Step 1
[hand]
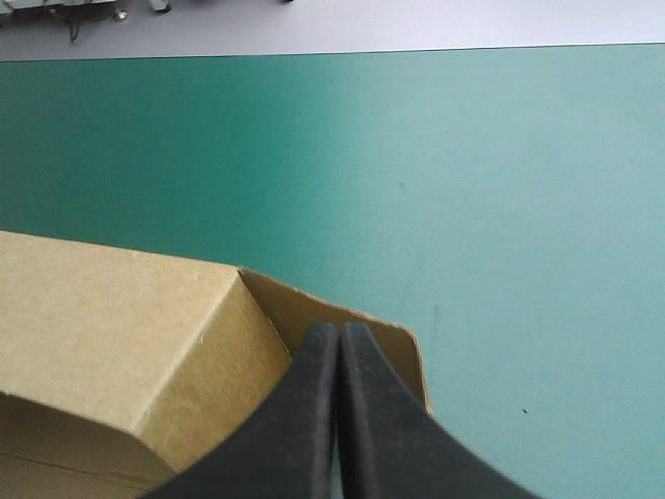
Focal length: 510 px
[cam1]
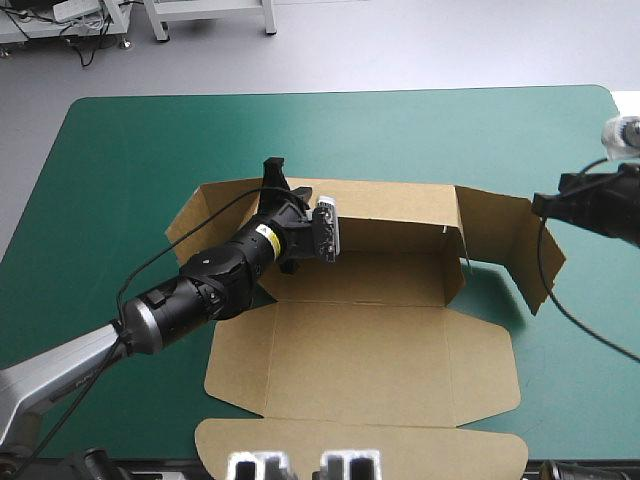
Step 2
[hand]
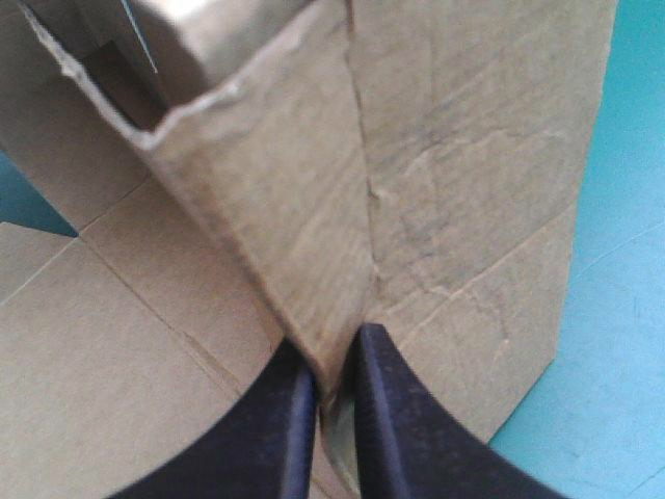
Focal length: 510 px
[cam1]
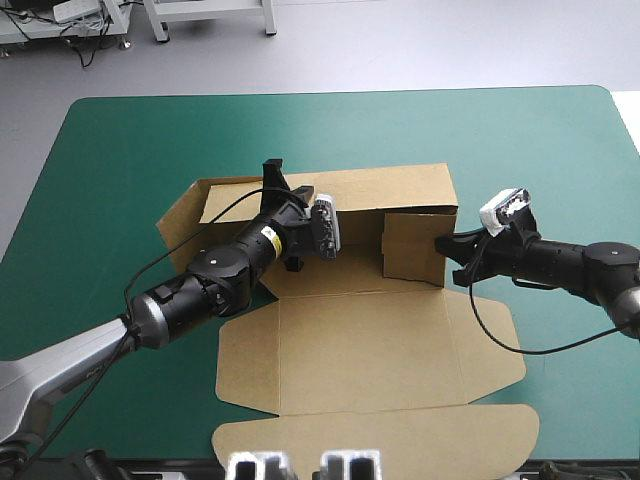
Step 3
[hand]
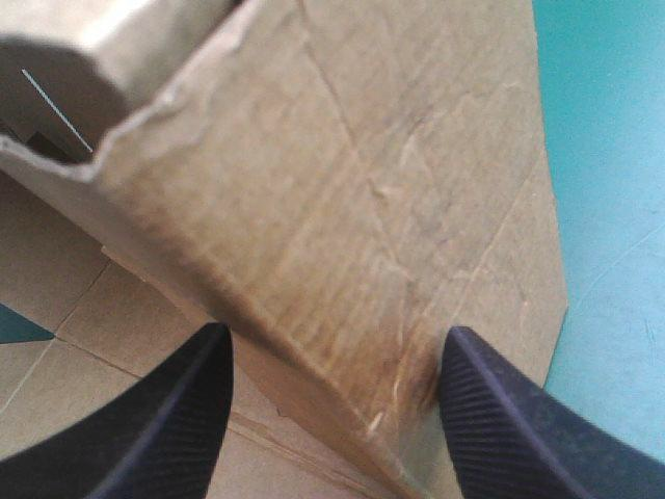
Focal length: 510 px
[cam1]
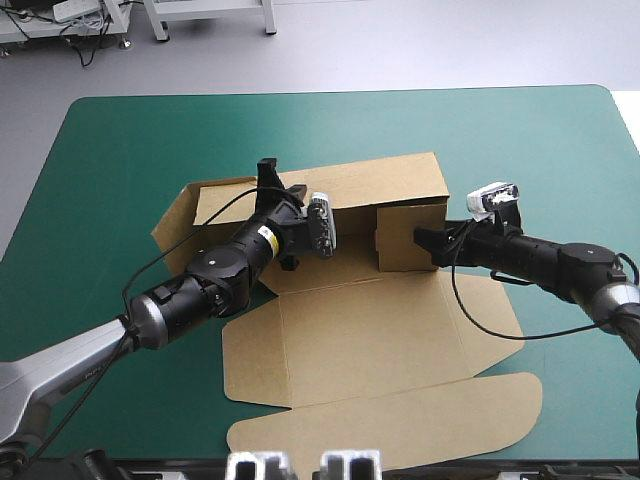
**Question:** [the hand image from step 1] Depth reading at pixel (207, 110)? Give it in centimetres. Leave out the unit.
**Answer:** 64.9

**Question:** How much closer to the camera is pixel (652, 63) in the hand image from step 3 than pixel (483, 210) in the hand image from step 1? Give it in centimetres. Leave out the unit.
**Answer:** 23.4

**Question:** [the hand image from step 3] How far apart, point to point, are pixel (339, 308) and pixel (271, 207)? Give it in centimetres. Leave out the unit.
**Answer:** 2.6

